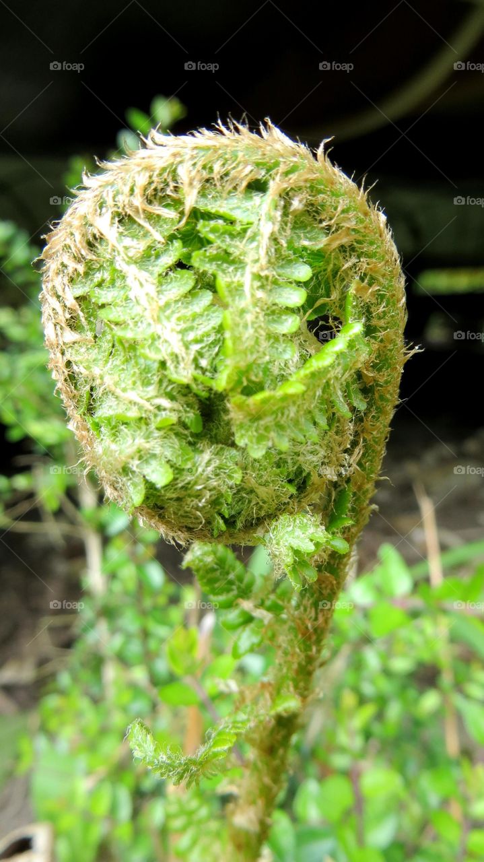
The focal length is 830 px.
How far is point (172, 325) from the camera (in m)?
0.063
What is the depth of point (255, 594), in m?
0.088
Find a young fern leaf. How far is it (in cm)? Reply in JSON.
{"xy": [180, 761], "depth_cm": 7.4}
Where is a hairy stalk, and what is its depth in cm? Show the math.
Position in the image: (305, 644)
Edge pixels: (240, 859), (395, 304)
Apparent size = √((395 − 240)² + (859 − 304)²) = 576 px
Real size ≈ 5.9 cm
Depth = focal length × real size ÷ apparent size = 830 × 5.9 ÷ 576 = 8.5 cm
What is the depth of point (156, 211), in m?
0.066
